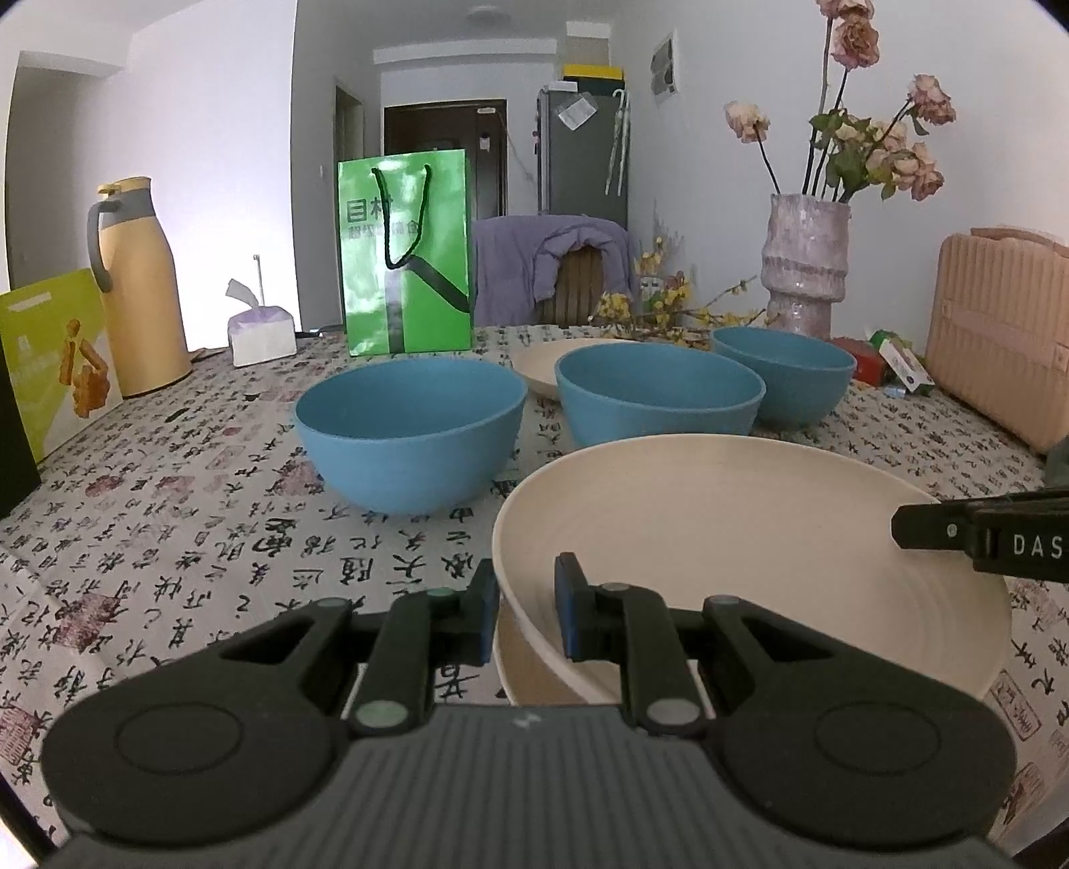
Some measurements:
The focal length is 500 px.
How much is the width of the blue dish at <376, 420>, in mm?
approx. 129 mm
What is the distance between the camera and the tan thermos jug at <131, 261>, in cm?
approx. 50.6 cm
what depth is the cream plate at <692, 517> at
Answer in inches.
approx. 9.1 in
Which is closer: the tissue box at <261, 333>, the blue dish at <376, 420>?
the blue dish
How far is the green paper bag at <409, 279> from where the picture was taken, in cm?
approx. 65.0 cm
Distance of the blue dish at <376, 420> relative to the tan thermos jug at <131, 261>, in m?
approx. 0.525 m
